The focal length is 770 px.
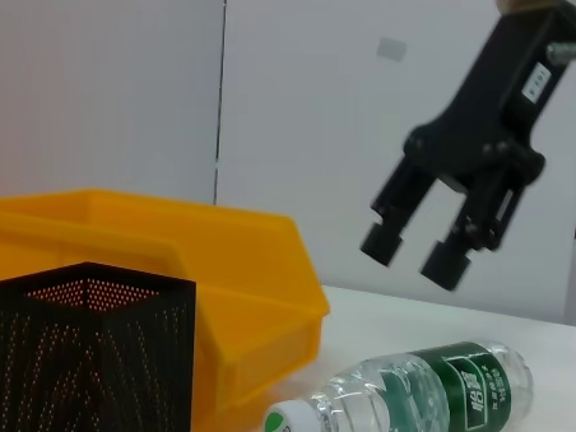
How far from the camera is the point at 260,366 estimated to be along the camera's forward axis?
1.527 feet

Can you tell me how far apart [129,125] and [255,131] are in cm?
17.9

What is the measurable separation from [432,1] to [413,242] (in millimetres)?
253

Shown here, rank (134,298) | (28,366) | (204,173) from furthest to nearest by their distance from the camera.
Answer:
(204,173) → (134,298) → (28,366)

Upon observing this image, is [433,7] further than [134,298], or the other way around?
[433,7]

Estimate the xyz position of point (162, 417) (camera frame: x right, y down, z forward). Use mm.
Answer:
(-61, 97, 373)

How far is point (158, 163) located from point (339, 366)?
32.3cm

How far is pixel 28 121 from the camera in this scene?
25.13 inches

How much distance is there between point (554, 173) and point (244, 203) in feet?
1.132

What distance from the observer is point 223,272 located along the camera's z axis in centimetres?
56.6

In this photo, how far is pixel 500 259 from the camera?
0.815 m

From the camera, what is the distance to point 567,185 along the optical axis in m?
0.787

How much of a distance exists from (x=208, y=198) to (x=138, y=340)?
0.575m

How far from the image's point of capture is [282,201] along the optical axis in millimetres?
894

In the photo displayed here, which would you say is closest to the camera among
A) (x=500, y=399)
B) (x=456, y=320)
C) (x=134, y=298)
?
(x=134, y=298)

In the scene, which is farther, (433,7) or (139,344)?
(433,7)

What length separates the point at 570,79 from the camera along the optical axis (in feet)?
2.544

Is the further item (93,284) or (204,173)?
(204,173)

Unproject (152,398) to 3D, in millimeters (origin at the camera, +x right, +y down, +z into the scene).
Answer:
(-64, 86, 363)

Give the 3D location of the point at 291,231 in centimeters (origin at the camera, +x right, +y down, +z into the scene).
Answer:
(0.2, 1.1, 53.9)

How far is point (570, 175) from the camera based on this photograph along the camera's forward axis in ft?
2.577

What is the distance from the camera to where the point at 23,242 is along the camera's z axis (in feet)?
1.579

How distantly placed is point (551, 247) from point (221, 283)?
0.393m
